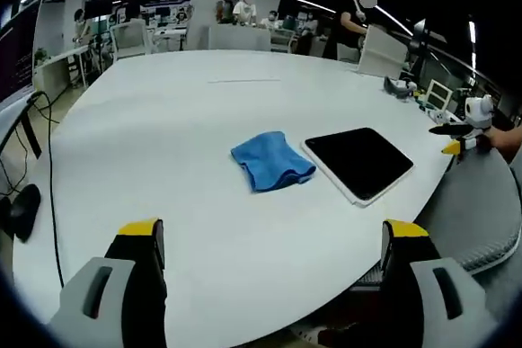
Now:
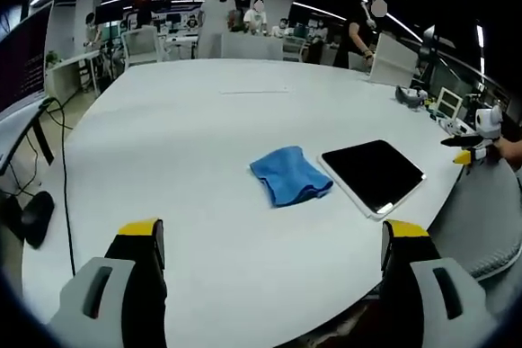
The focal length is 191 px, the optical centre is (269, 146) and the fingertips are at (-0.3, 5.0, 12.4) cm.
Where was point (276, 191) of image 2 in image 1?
[256, 176]
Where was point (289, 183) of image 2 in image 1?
[270, 168]
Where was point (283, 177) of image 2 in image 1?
[264, 162]
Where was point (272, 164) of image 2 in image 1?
[253, 149]
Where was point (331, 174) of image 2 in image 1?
[315, 160]
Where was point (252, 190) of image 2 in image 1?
[233, 176]
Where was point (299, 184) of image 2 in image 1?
[280, 169]
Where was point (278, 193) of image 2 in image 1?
[259, 178]
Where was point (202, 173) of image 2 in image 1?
[184, 160]
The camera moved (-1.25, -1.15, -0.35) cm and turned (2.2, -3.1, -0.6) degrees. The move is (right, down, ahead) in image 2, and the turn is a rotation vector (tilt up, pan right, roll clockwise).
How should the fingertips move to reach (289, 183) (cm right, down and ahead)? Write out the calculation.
In image 1: (270, 168)
Lens distortion: small
With the camera's turn undone = (270, 168) rotated by (-2.2, 3.1, 0.6) degrees = (280, 176)
Parallax in x = 280 − 289 = -9 px, too small to triangulate
Depth ≈ 27.1 cm
Right of the camera ≈ 2.9 cm
Down from the camera ≈ 5.4 cm
From the fingertips = (right, down, depth) − fingertips = (2.9, 5.4, 27.1) − (-0.3, 5.0, 12.4) = (3.2, 0.4, 14.7) cm
Between the fingers? no
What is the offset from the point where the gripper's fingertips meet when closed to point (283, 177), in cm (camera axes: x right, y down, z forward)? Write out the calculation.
In image 1: (264, 162)
Lens distortion: small
With the camera's turn undone = (264, 162) rotated by (-2.2, 3.1, 0.6) degrees = (274, 169)
Parallax in x = 274 − 283 = -9 px, too small to triangulate
Depth ≈ 28.2 cm
Right of the camera = (x − centre x) × depth / focal length = (283 − 269) × 28.2 / 191 = 2.1 cm
Down from the camera = (y − centre y) × depth / focal length = (177 − 146) × 28.2 / 191 = 4.6 cm
From the fingertips = (right, down, depth) − fingertips = (2.1, 4.6, 28.2) − (-0.3, 5.0, 12.4) = (2.4, -0.4, 15.8) cm
Between the fingers? no
